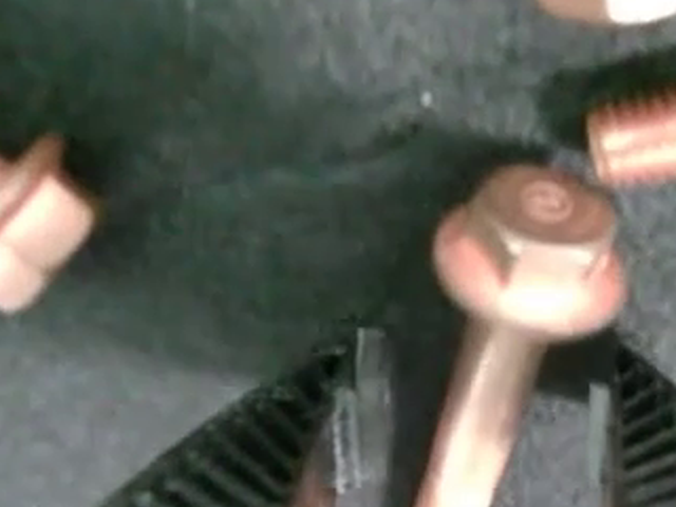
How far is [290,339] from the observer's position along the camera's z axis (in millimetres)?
129

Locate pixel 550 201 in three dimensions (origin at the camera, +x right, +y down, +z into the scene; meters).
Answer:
(0.023, -0.006, 0.102)

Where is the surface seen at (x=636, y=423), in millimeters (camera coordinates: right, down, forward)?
(35, 20, 108)

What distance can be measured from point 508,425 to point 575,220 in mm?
33

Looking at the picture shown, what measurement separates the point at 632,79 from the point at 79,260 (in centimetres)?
7.1

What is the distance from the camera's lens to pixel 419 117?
0.356ft

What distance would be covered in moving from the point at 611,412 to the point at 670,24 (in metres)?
0.046

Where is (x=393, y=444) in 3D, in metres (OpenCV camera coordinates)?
(0.008, 0.028, 0.139)

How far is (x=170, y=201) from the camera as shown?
118mm

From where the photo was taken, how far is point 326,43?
10.5cm

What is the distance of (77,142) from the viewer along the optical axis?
0.377ft

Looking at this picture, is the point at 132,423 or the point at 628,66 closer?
the point at 628,66

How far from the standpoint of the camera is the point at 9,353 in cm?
13.4

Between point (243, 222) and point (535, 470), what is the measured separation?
5.8cm

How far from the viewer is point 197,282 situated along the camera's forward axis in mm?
125

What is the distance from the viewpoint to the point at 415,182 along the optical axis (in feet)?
0.372

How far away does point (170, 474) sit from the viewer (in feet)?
0.328

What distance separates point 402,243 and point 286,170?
0.056ft

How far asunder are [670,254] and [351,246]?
0.040 metres

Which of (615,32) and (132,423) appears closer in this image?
(615,32)
